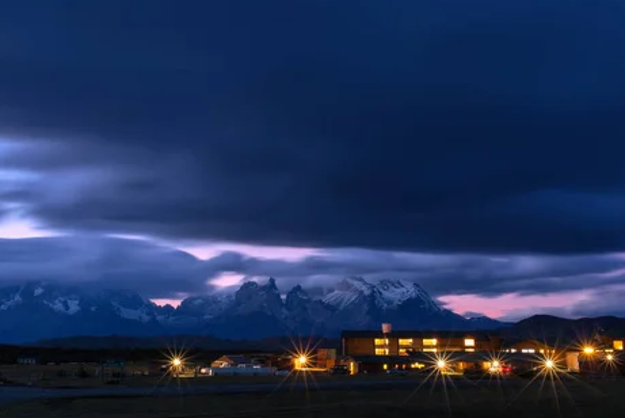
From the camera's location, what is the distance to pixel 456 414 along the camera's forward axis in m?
56.1

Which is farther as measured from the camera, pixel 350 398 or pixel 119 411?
pixel 350 398

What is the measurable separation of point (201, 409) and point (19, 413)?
13.0 m

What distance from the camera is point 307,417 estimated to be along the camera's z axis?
53454mm

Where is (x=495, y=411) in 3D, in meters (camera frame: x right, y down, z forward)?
(12.65, 14.04, 58.59)

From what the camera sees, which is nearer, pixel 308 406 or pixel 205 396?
pixel 308 406

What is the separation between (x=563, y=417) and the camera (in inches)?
2097

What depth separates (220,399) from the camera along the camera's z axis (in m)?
72.9

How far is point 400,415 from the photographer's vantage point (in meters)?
54.4

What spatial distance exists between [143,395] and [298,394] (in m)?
14.9

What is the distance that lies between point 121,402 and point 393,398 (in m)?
23.2

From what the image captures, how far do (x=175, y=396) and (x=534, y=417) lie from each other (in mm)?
36062

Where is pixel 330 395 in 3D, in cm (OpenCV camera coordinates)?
(160, 1712, 7720)

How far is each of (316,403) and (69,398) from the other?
993 inches

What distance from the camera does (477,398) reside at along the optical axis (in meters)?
73.2

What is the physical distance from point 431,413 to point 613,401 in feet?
65.9

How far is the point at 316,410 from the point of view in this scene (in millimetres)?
59025

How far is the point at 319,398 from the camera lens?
240ft

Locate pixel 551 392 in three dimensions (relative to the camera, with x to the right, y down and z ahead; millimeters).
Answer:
(22538, 17386, 80177)

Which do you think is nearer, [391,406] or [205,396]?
[391,406]

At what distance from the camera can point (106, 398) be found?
250ft
